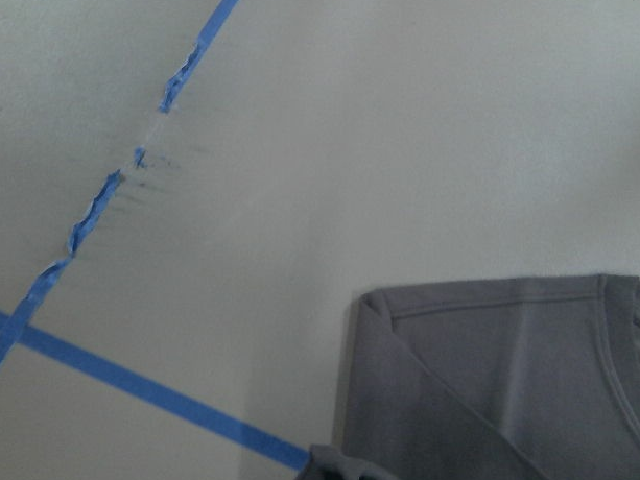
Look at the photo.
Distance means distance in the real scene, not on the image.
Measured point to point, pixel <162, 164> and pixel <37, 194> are 6.9 cm apart.
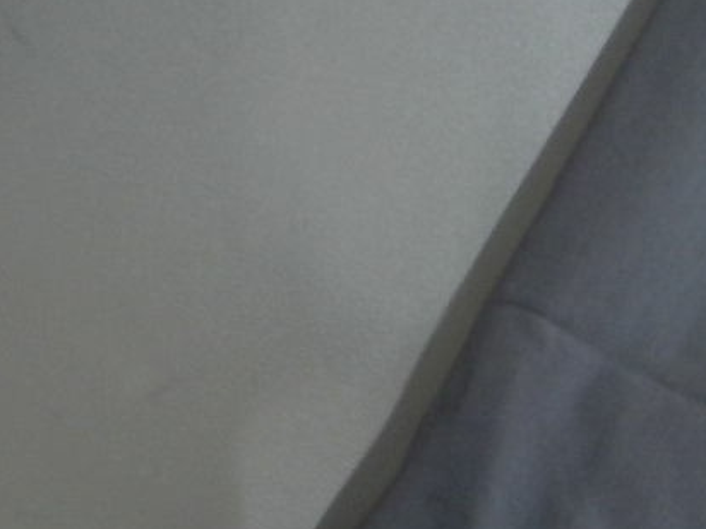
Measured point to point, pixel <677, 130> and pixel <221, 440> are 11.7 cm apart.
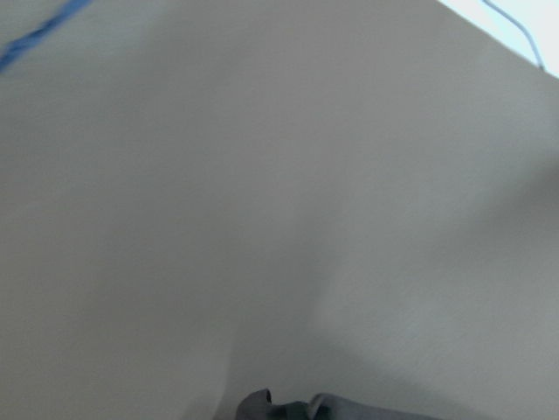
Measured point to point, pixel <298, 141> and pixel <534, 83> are 20.8 cm apart.
